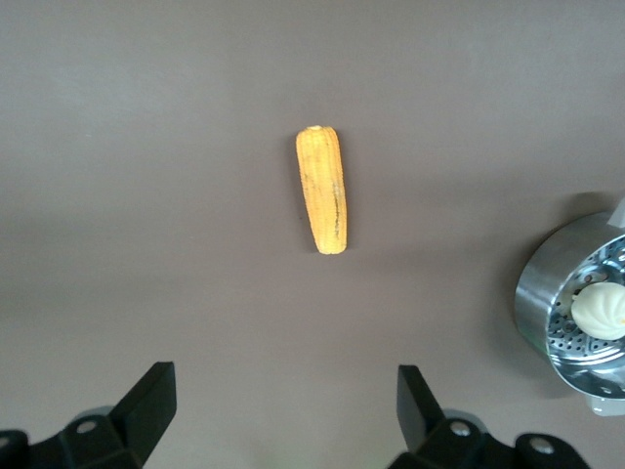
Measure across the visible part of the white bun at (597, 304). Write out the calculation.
Actual span ≈ 7.6 cm
Edge pixels: (597, 282), (597, 338)
Apparent span = 338 − 282 = 56 px
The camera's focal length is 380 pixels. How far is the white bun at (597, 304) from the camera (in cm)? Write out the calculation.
Distance = focal length × actual span / apparent span = 380 × 7.6 / 56 = 51.6 cm
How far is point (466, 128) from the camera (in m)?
0.467
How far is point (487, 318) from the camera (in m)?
0.543
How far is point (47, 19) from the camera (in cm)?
42.3
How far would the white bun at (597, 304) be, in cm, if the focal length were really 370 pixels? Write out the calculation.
Distance = focal length × actual span / apparent span = 370 × 7.6 / 56 = 50.2 cm
